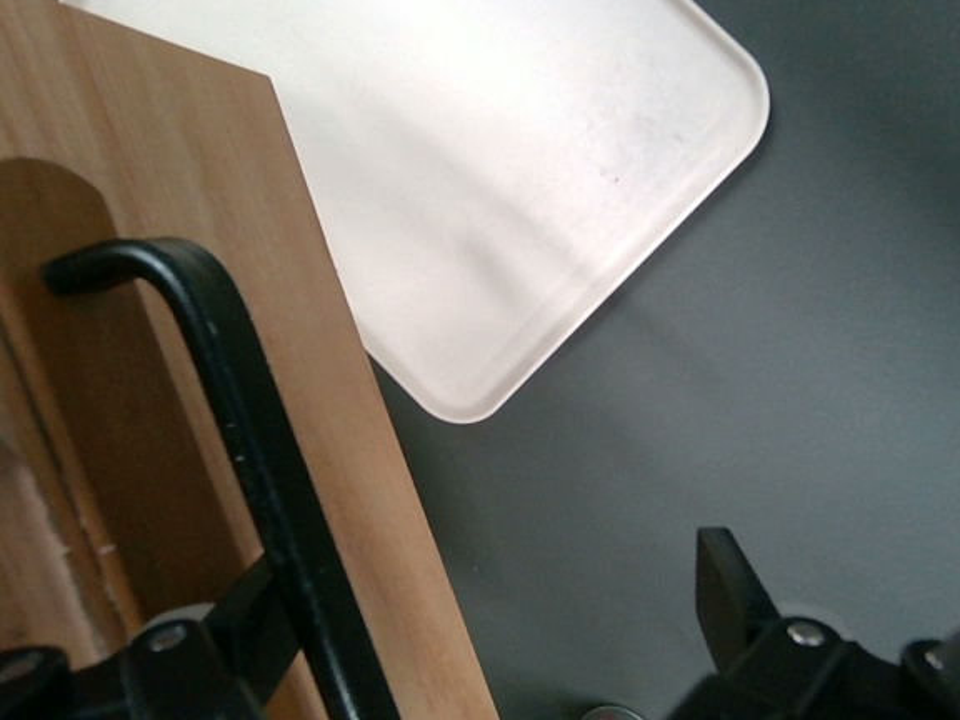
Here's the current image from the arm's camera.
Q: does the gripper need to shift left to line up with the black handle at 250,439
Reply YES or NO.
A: YES
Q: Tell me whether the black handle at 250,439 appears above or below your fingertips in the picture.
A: above
